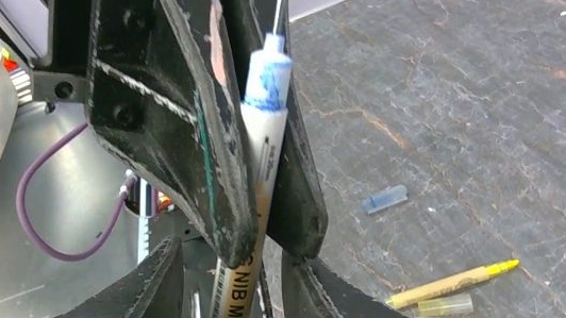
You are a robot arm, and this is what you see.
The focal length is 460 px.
**Approach-axis distance from fingertips to the yellow pen at 453,283, please. Answer in m. Tell me briefly.**
I'd say 0.088 meters.

**Check whether the yellow pen at 453,283 lies right of the TCP.**
yes

**Relative to the gripper, how far over to the left or right is the marker at 263,110, in m? Tell me briefly.**
0.008 meters to the right or so.

